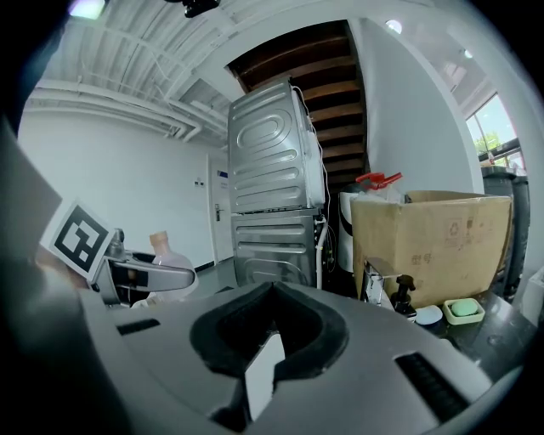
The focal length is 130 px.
<question>Depth to the surface at (169, 125), please. (Unit: meters) Reply in plain English.</question>
<answer>The z-distance from the camera to the surface at (169, 125) is 1.35 m.</answer>
<question>Is the surface at (342, 152) farther from the camera than the surface at (251, 219), or is it the other way around? Reply in plain English.</question>
<answer>Between the surface at (342, 152) and the surface at (251, 219), the object deeper in the scene is the surface at (342, 152).</answer>
<question>Report the depth value at the surface at (223, 228). (Unit: meters) Reply in plain English.</question>
<answer>Relative to the camera, the surface at (223, 228) sits at a depth of 2.43 m.</answer>
<question>is the surface at (253, 225) nearer to camera compared to the surface at (204, 267)</question>
<answer>yes</answer>
<question>Depth reading at the surface at (373, 155)? (Unit: meters) Reply in plain English.</question>
<answer>The camera is separated from the surface at (373, 155) by 1.44 m.</answer>
